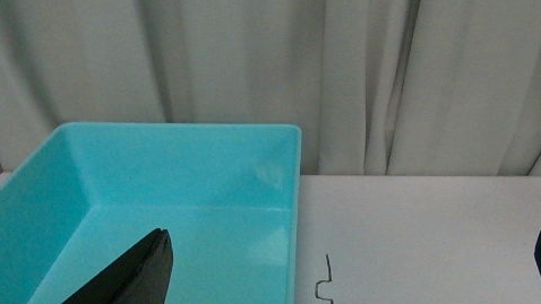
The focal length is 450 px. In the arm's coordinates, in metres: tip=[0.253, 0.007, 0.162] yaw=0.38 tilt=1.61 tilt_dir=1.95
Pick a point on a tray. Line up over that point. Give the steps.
Tray: at (172, 132)
Spot straight below the gripper: below the image
Error right in the image ≈ -0.137 m
Error up in the image ≈ 0.322 m
Image right, in the arm's axes = (cos(yaw), sin(yaw)) = (cos(0.38), sin(0.38)) = (0.929, 0.371)
Image up, in the arm's axes = (-sin(yaw), cos(yaw)) = (-0.371, 0.929)
Move = error right × image right + error up × image up = -0.137 × (0.929, 0.371) + 0.322 × (-0.371, 0.929) = (-0.247, 0.248) m
Goal = tip + move = (0.253, 0.007) + (-0.247, 0.248) = (0.006, 0.255) m
Distance to move = √((-0.247)² + 0.248²) = 0.350 m
Already lined up (within 0.02 m)? 0.350 ≥ 0.02, so no
